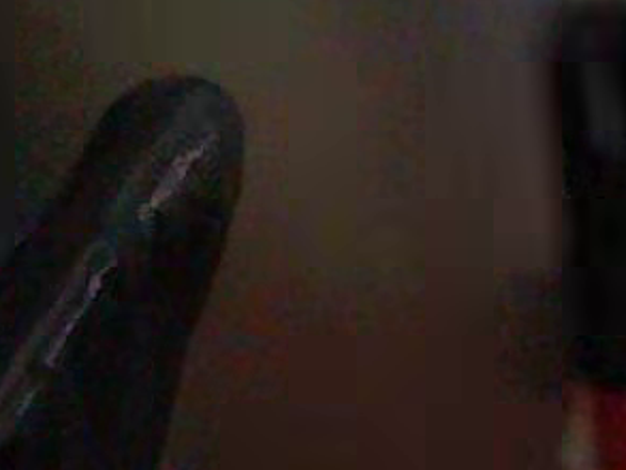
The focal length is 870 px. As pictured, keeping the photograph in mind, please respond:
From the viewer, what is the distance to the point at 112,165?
8.3cm

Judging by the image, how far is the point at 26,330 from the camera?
0.067m

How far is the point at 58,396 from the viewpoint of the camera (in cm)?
6.8

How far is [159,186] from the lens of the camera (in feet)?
0.272

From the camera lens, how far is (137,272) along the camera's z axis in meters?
0.078

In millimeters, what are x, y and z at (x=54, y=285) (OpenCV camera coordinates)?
(-19, 4, 70)

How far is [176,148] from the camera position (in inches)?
3.44

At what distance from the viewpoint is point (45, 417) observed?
0.067m

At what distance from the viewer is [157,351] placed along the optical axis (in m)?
0.085

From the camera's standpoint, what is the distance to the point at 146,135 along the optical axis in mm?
87
